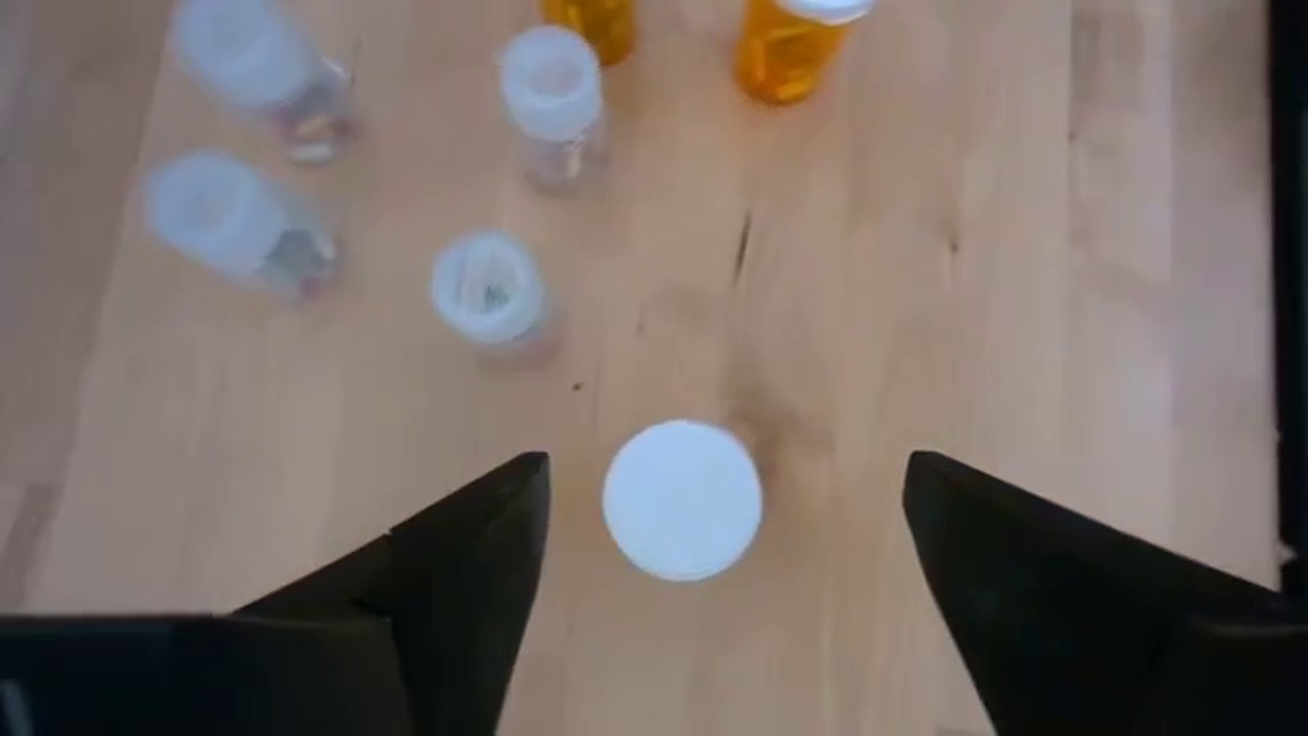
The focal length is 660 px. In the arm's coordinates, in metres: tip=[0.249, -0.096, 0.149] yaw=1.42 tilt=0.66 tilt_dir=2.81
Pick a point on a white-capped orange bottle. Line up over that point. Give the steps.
White-capped orange bottle: at (685, 501)
Spot straight below the gripper: (658, 526)
Gap right in the image ≈ 0.007 m
Gap up in the image ≈ 0.006 m
Image right, in the arm's axes = (cos(yaw), sin(yaw)) = (cos(1.42), sin(1.42)) = (0.150, 0.989)
Image up, in the arm's axes = (-sin(yaw), cos(yaw)) = (-0.989, 0.150)
Move = gap right × image right + gap up × image up = 0.007 × (0.150, 0.989) + 0.006 × (-0.989, 0.150) = (-0.005, 0.008) m
Goal = tip + move = (0.249, -0.096) + (-0.005, 0.008) = (0.244, -0.088) m
Length of the move = √((-0.005)² + 0.008²) = 0.009 m
Lined up already (within 0.02 m)? 0.009 < 0.02, so yes
